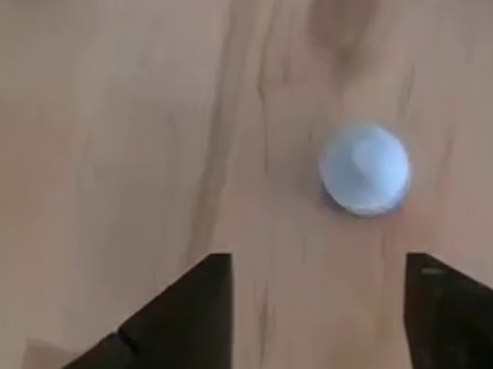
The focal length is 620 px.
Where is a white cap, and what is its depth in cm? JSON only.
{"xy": [363, 163], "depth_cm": 11.5}
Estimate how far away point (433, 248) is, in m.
0.152
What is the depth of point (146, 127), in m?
0.165
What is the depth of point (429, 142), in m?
0.155
